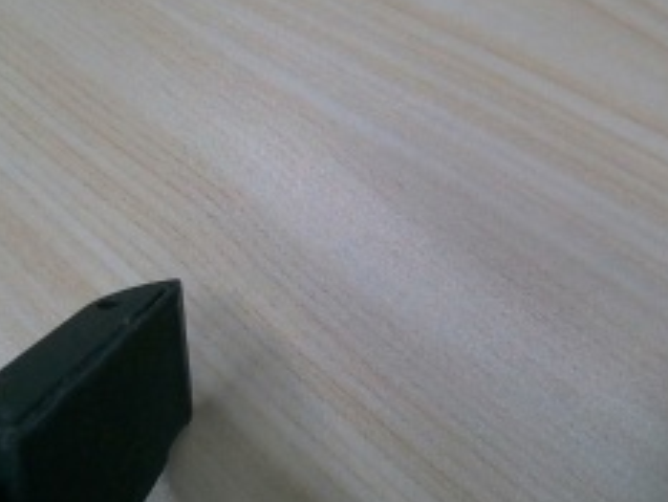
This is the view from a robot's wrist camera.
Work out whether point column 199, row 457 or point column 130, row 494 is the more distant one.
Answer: point column 199, row 457
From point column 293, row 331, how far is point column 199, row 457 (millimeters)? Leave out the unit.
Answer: 24
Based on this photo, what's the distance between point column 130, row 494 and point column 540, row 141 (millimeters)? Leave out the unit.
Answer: 93
